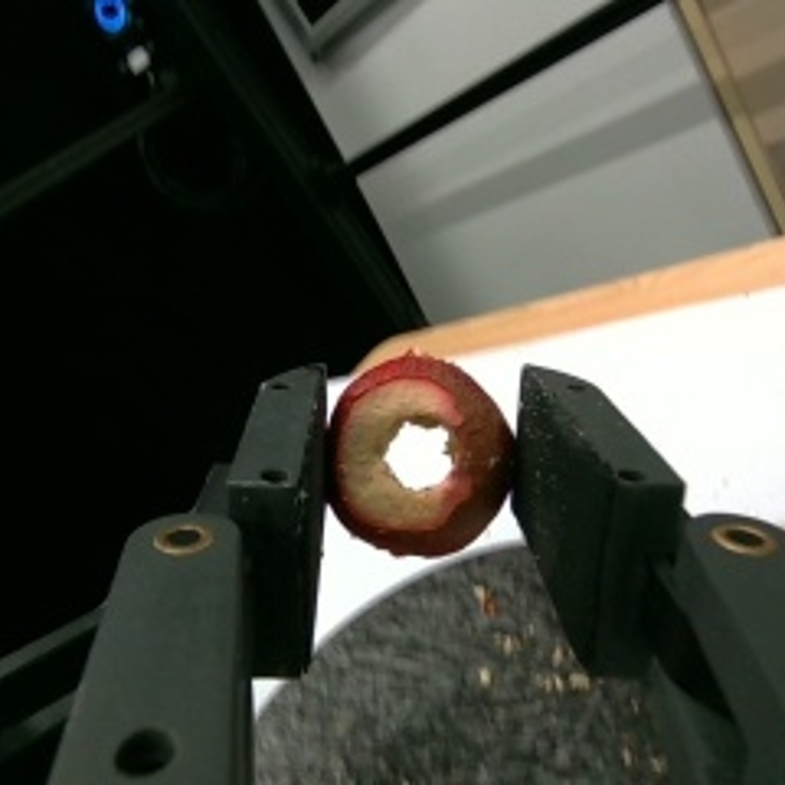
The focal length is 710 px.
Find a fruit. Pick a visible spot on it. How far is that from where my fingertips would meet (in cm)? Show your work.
Where the fingertips would meet: at (423, 446), depth ~ 11.2 cm
Fruit: at (413, 387), depth ~ 11.1 cm
Ahead = object depth - fingertip depth = 11.1 - 11.2 = -0.1 cm
Right of the fingertips ~ -0.2 cm
Down from the fingertips ~ -0.9 cm
Distance = sqrt(ahead**2 + right**2 + down**2) = sqrt((-0.1)**2 + (-0.2)**2 + (-0.9)**2) = 0.9 cm
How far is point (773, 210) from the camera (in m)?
1.497
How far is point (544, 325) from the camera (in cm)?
51.6
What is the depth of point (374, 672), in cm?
28.3
